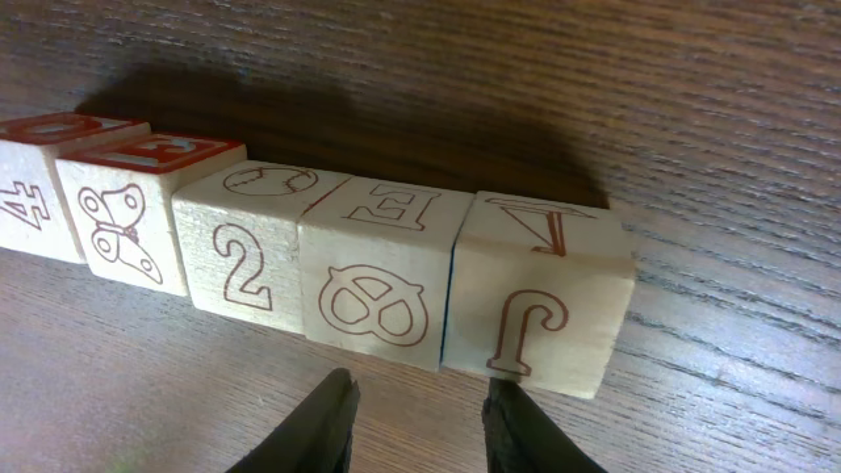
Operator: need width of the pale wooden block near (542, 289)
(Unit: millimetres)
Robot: Roughly 30 mm.
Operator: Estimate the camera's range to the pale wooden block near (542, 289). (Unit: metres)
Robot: The camera is 0.074 m from the pale wooden block near (542, 289).
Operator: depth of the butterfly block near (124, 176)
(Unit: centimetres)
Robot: The depth is 8.9 cm.
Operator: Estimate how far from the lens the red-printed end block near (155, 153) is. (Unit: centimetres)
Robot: About 10.0 cm from the camera.
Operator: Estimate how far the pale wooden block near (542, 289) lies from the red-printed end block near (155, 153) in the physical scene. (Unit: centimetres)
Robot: Straight line: 9.2 cm.
